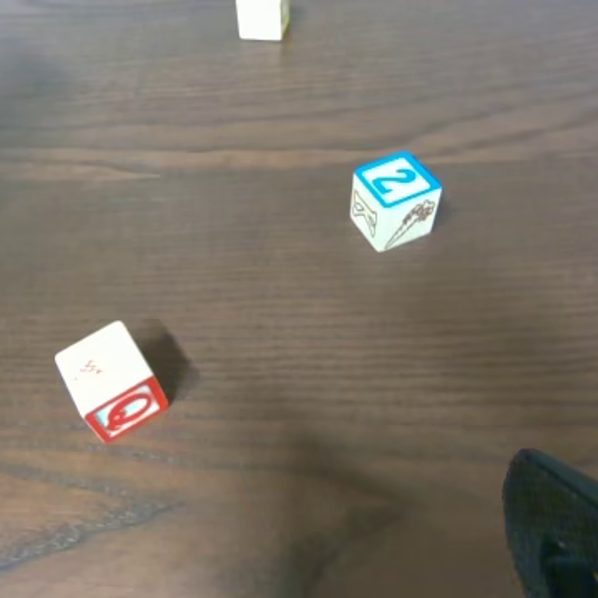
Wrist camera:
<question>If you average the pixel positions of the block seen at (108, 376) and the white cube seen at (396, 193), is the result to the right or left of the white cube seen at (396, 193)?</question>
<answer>Left</answer>
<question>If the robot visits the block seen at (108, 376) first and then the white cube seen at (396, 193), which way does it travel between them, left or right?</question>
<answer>Right</answer>
